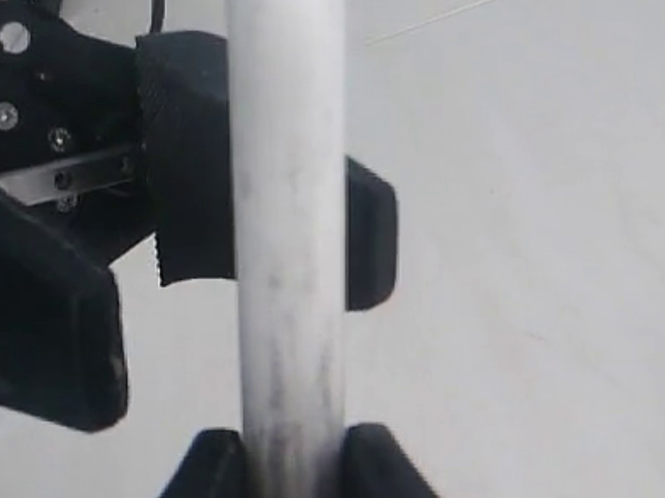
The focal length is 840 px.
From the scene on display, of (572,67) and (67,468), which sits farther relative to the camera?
(572,67)

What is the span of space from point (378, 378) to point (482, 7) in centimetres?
38.7

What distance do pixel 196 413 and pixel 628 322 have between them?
9.24 inches

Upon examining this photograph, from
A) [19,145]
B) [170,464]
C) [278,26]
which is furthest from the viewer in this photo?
[170,464]

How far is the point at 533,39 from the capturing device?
651 millimetres

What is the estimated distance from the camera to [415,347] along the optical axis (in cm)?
45.9

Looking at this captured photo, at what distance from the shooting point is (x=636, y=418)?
39.2 centimetres

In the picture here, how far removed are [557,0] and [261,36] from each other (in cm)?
64.1

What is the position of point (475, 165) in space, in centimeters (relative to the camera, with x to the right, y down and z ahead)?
(9.3, -5.5, 55.9)

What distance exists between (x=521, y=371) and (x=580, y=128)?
0.656ft

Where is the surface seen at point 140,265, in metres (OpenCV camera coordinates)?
(-0.136, 0.012, 0.586)

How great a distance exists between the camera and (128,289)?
571mm

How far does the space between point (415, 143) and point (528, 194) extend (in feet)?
0.341

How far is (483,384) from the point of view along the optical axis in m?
0.429

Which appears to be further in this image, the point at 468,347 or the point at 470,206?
the point at 470,206

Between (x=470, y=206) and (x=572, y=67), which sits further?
(x=572, y=67)

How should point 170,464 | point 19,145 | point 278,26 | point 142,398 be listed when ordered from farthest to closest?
point 142,398 > point 170,464 > point 19,145 > point 278,26

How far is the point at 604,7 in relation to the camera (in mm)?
654

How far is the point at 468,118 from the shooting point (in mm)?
602

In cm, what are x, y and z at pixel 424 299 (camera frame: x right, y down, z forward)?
(5.2, 2.9, 48.4)

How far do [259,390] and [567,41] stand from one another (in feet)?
1.928

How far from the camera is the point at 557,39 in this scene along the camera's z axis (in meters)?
0.642

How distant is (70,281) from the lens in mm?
129
